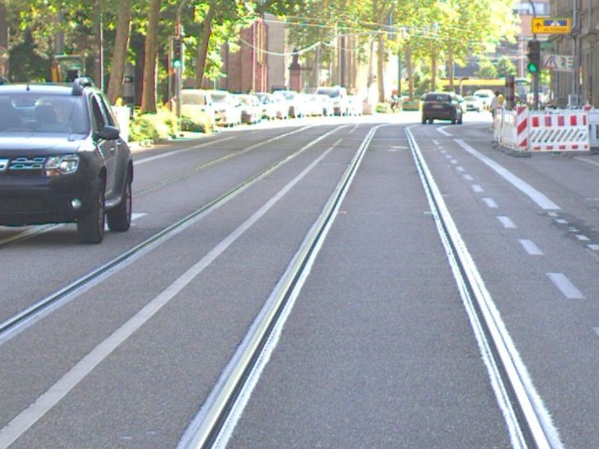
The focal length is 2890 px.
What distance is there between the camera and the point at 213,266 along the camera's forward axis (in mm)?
24293

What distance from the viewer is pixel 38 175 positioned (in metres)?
28.4

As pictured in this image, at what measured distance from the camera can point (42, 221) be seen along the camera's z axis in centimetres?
2862

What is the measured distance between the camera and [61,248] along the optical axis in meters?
26.8

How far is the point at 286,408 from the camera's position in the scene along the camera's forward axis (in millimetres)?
13875

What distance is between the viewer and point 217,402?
14.1 m

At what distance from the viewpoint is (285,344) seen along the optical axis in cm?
1767

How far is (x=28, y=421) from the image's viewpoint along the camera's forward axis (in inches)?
512
